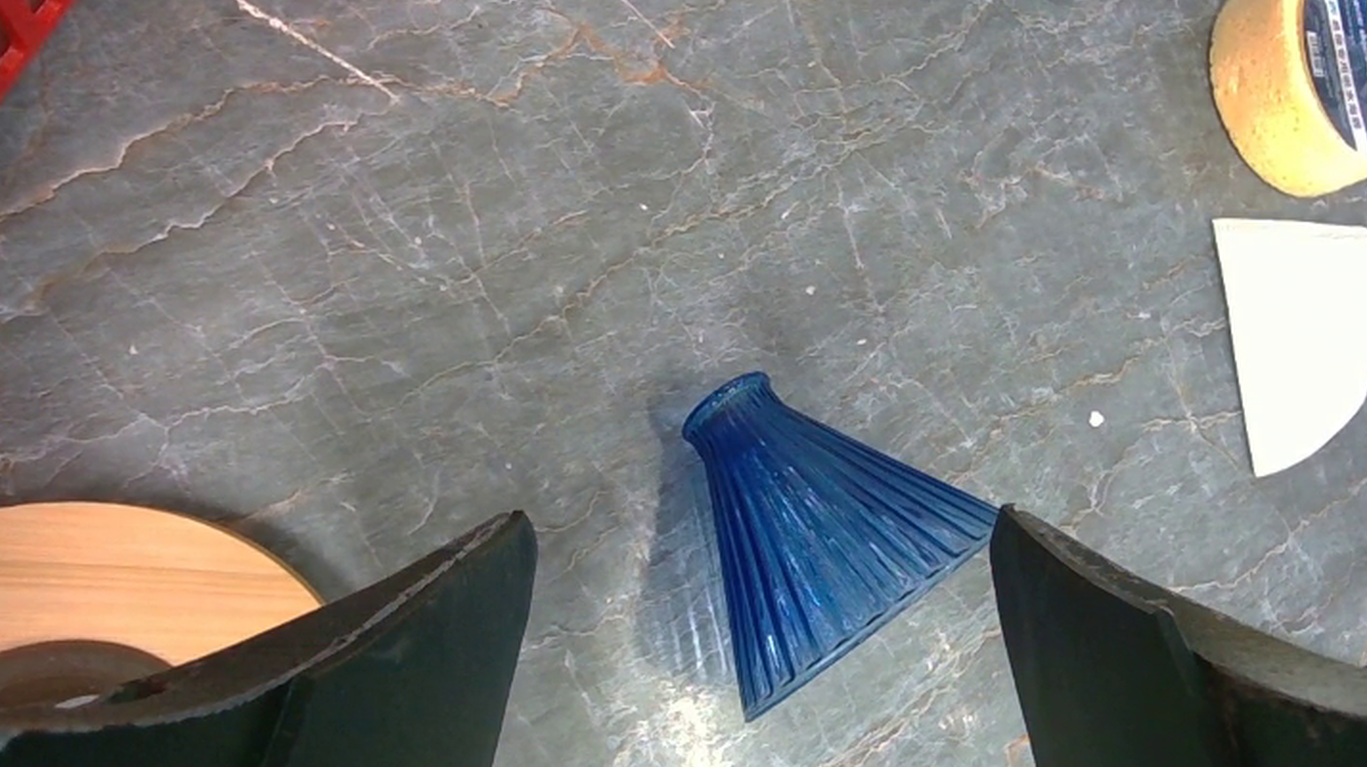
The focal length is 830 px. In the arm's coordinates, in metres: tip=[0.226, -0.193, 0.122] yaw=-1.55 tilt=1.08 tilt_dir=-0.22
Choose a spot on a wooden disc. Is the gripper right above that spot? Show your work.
Wooden disc: pixel (102, 582)
Spot straight below the gripper: (611, 541)
Error right in the image ≈ -0.118 m
Error up in the image ≈ -0.010 m
Image right, in the arm's axes = (cos(yaw), sin(yaw)) = (cos(-1.55), sin(-1.55)) = (0.021, -1.000)
Image up, in the arm's axes = (-sin(yaw), cos(yaw)) = (1.000, 0.021)
Move = error right × image right + error up × image up = -0.118 × (0.021, -1.000) + (-0.010) × (1.000, 0.021) = (-0.012, 0.118) m
New position = tip + move = (0.226, -0.193) + (-0.012, 0.118) = (0.214, -0.075) m
Length of the move = √((-0.012)² + 0.118²) = 0.119 m
Lined up (within 0.02 m)? 0.119 ≥ 0.02, so no
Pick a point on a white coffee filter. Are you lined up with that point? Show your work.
White coffee filter: pixel (1299, 333)
Spot straight below the gripper: (611, 541)
Error right in the image ≈ 0.321 m
Error up in the image ≈ 0.098 m
Image right, in the arm's axes = (cos(yaw), sin(yaw)) = (cos(-1.55), sin(-1.55)) = (0.021, -1.000)
Image up, in the arm's axes = (-sin(yaw), cos(yaw)) = (1.000, 0.021)
Move = error right × image right + error up × image up = 0.321 × (0.021, -1.000) + 0.098 × (1.000, 0.021) = (0.105, -0.319) m
New position = tip + move = (0.226, -0.193) + (0.105, -0.319) = (0.331, -0.512) m
Length of the move = √(0.105² + (-0.319)²) = 0.336 m
Lined up (within 0.02 m)? 0.336 ≥ 0.02, so no
